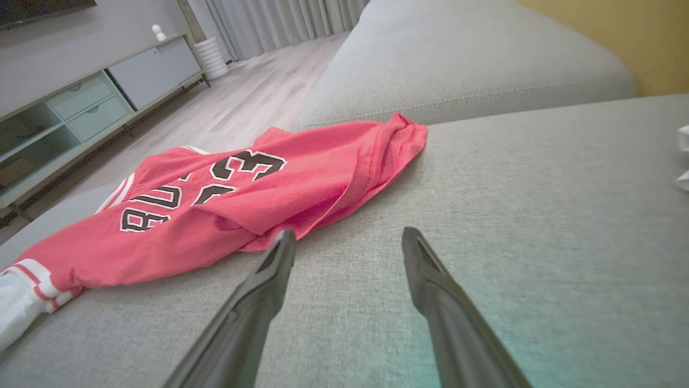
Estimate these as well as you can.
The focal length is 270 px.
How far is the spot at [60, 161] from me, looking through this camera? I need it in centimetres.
146.9 centimetres.
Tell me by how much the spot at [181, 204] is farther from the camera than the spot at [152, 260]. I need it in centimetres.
8.6 centimetres.
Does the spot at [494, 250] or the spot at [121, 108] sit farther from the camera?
The spot at [121, 108].
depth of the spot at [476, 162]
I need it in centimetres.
21.9 centimetres.
